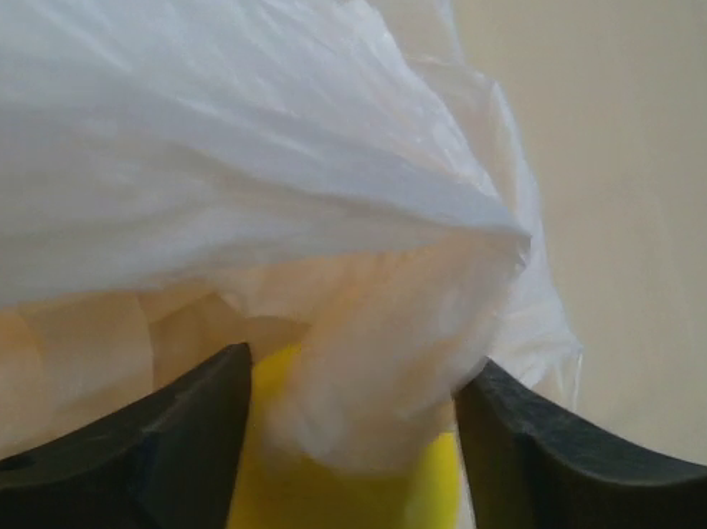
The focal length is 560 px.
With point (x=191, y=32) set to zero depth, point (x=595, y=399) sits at 8.2 centimeters.
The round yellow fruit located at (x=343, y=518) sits 14.3 centimeters from the camera.
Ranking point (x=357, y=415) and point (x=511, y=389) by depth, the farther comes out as point (x=357, y=415).
